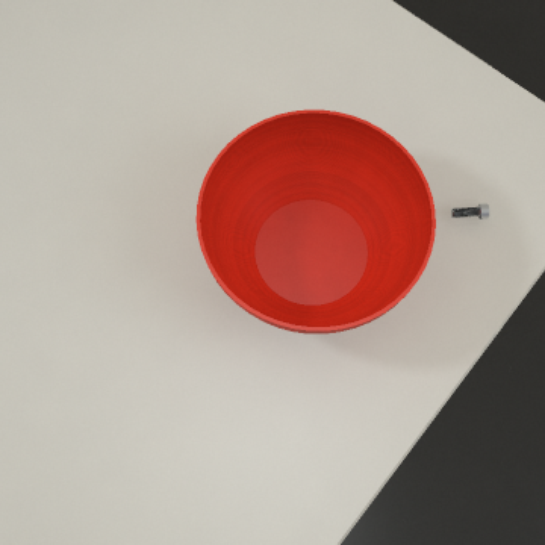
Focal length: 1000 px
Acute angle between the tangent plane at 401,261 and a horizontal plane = 58°
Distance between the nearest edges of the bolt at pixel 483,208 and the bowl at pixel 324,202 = 50mm
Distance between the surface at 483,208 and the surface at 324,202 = 126mm
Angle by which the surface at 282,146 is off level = 64°
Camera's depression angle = 70°
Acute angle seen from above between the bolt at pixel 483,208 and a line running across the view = 4°
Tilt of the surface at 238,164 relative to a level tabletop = 69°
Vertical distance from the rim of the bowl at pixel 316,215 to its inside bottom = 72mm
